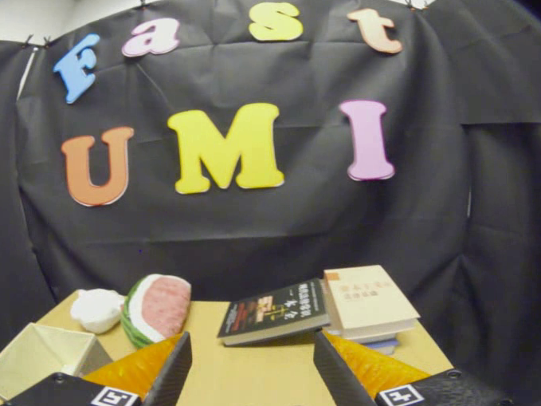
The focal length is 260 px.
Is the watermelon toy at pixel 155,309 farther from the camera than the desk at pixel 252,377, or is it the other way around?
Answer:
the watermelon toy
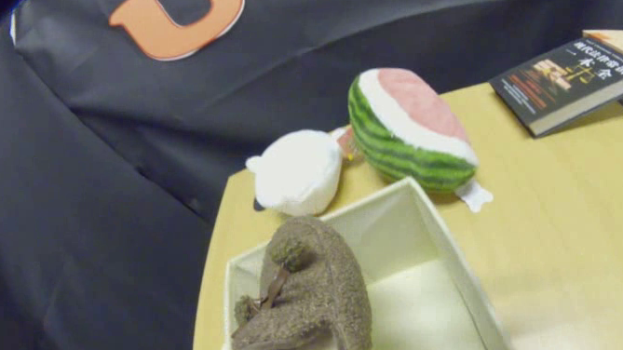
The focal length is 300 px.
Is point 579,142 farther from the camera than point 507,110, or is it the other way around?
Answer:
point 507,110
